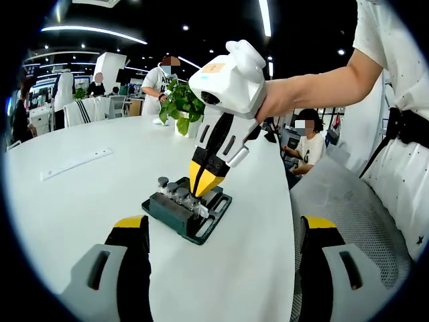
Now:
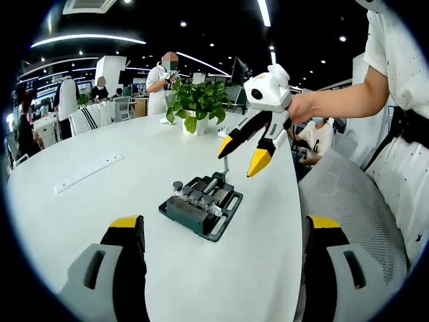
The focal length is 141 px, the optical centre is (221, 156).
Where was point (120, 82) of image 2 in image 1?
[117, 80]
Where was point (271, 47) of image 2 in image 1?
[270, 58]
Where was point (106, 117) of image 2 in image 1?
[100, 112]
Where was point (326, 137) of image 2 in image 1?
[316, 147]
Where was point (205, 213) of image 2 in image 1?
[190, 212]
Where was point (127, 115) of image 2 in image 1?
[121, 114]
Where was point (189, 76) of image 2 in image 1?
[186, 81]
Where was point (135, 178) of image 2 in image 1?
[121, 173]
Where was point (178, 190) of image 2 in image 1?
[163, 186]
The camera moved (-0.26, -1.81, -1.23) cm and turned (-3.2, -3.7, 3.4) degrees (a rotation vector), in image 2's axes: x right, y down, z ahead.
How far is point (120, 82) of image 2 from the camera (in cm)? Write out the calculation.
Match in image 1: (117, 80)
Lens distortion: too large to triangulate
Depth by eye: about 271.1 cm
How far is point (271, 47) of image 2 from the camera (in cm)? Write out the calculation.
Match in image 1: (270, 58)
Lens distortion: too large to triangulate
Depth by eye: about 299.1 cm
